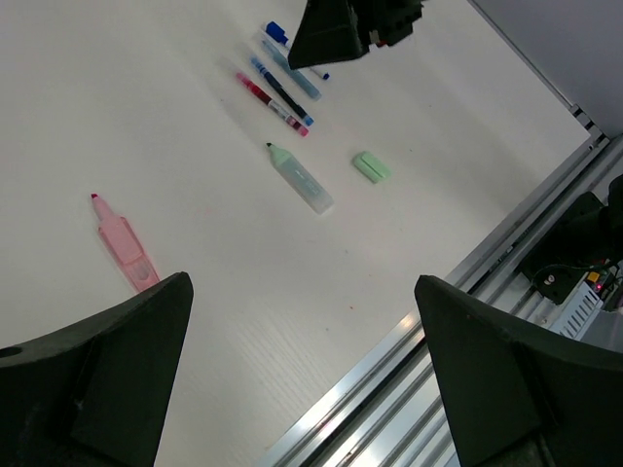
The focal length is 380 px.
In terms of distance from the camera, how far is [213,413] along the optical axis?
337 millimetres

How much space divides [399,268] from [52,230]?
0.357 metres

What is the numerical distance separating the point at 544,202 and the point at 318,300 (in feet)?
1.239

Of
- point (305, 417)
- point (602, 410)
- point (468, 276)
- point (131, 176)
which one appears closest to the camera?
point (602, 410)

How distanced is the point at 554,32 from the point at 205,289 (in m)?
0.733

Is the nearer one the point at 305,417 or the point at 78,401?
the point at 78,401

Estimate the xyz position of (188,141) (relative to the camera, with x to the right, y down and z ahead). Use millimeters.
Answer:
(-137, -105, 417)

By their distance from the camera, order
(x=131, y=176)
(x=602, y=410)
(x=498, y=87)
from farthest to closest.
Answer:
(x=498, y=87) > (x=131, y=176) > (x=602, y=410)

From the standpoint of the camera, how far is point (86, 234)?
356 mm

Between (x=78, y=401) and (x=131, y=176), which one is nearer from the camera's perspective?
(x=78, y=401)

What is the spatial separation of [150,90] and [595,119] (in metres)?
0.748

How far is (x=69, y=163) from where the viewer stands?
374 mm

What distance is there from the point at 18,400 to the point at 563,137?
2.385ft

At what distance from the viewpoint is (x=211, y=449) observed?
12.88 inches

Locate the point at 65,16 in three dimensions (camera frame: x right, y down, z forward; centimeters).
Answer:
(-28.1, -25.1, 42.7)

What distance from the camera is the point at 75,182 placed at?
1.212 feet

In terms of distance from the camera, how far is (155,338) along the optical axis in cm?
11.9

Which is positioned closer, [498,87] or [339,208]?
[339,208]

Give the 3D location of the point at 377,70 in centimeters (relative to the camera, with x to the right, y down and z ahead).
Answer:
(9.1, -23.5, 53.3)

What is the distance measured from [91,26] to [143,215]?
24.2 cm

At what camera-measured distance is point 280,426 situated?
349mm

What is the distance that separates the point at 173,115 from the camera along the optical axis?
0.422 m

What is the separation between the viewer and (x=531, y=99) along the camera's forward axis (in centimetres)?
61.2
